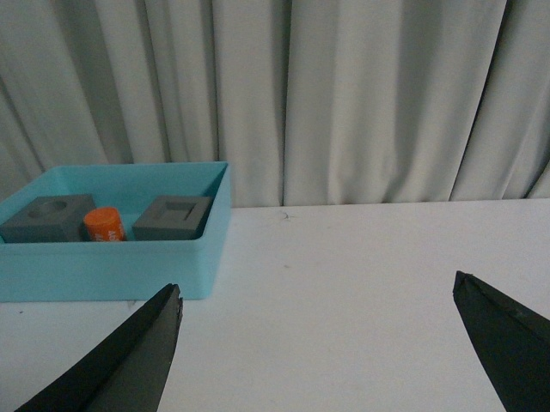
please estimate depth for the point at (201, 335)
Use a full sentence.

From the lens, the point at (201, 335) is about 40.6 cm away.

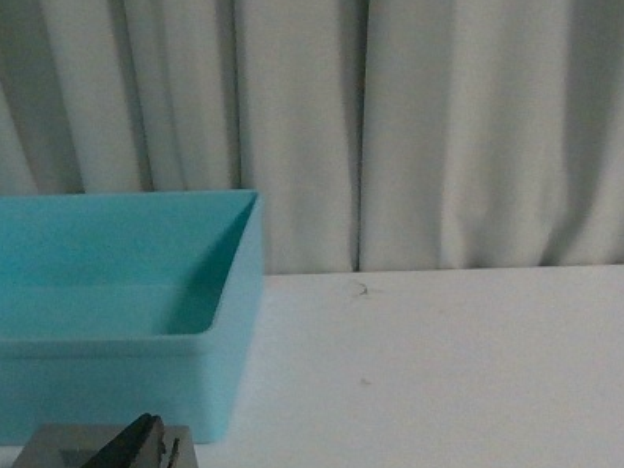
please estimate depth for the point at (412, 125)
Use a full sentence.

From the lens, the point at (412, 125) is about 56.4 cm away.

